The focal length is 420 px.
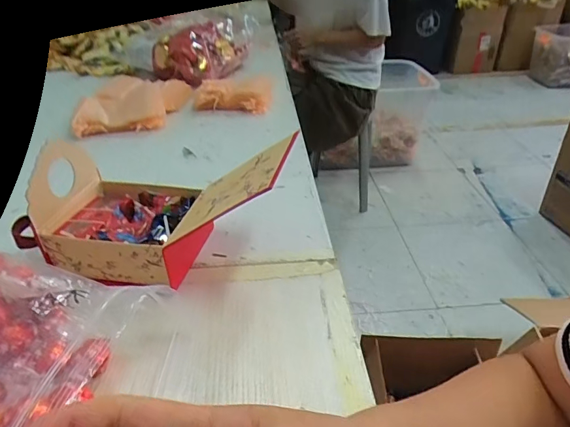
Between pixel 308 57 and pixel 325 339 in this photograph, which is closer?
pixel 325 339

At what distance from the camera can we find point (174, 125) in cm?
78.2

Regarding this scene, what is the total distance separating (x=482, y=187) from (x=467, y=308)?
82.2 cm

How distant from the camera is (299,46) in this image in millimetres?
1528

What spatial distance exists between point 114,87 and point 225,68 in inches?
10.61

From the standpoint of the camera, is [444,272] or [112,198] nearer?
[112,198]

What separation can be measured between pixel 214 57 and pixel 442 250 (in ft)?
3.572

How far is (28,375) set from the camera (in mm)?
319

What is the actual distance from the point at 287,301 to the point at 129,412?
0.884 ft

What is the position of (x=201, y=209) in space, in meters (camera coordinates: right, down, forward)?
(-0.083, -0.004, 0.416)

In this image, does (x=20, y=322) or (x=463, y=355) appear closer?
(x=20, y=322)

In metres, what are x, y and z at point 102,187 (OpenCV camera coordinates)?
(-0.222, -0.032, 0.510)

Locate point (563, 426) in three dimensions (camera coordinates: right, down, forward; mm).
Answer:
(175, 134, 264)

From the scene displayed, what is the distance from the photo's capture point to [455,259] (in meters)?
1.545

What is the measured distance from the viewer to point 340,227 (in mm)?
1716

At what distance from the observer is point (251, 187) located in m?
0.366

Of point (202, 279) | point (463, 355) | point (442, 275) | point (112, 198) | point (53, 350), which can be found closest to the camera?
point (53, 350)

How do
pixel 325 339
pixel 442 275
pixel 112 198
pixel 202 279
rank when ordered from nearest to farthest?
pixel 325 339
pixel 202 279
pixel 112 198
pixel 442 275

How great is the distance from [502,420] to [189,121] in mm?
714

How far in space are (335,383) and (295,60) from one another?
4.781 ft

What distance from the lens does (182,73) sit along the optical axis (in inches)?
38.76

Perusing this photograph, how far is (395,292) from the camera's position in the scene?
4.570 ft

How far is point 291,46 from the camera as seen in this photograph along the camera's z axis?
1532 mm
